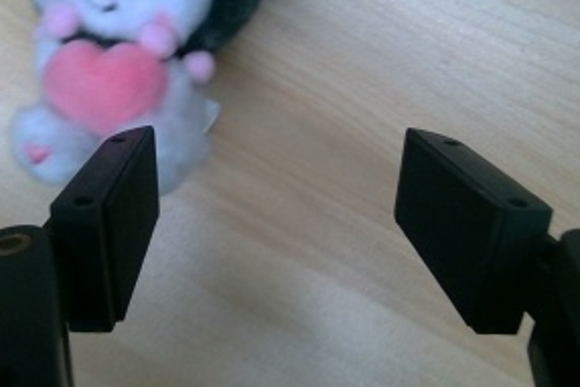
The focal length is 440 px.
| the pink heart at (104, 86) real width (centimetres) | 3 |
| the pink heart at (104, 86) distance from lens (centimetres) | 11 |
